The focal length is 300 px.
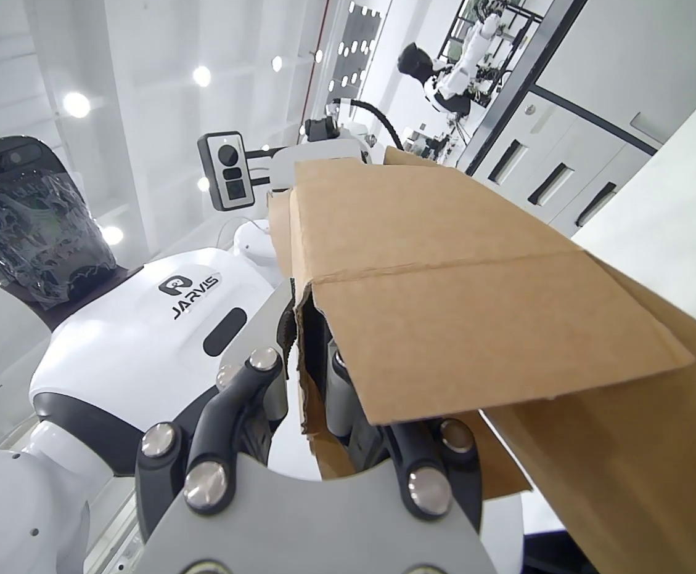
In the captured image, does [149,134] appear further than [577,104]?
Yes

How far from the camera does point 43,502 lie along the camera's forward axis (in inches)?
7.70

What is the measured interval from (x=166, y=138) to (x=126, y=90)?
0.721 m

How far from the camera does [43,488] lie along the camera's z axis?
0.201 metres

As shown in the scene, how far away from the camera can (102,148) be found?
103.15 inches

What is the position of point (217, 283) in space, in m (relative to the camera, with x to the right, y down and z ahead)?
(-0.167, -0.002, 0.359)

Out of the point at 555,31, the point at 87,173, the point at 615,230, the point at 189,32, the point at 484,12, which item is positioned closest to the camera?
the point at 615,230

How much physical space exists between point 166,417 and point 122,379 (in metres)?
0.054

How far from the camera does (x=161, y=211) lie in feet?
11.890

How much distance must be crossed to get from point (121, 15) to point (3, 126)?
4.546ft

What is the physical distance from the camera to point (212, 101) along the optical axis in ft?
12.107

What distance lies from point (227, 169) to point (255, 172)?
29mm

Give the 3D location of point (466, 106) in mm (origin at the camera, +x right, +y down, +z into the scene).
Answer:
(726, -1119, 1855)

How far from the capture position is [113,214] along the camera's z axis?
2937mm

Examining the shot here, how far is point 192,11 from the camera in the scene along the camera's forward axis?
2.814 m

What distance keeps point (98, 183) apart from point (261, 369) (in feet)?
12.425

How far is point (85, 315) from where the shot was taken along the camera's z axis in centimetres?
29.7

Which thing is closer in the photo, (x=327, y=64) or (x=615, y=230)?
(x=615, y=230)

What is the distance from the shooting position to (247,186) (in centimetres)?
26.3

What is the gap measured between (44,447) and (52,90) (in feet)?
10.517

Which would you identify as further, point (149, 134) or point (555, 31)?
point (149, 134)

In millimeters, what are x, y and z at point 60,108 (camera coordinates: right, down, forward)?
(-2366, -1481, 2107)

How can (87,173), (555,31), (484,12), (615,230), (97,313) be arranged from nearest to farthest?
(97,313) < (615,230) < (555,31) < (484,12) < (87,173)
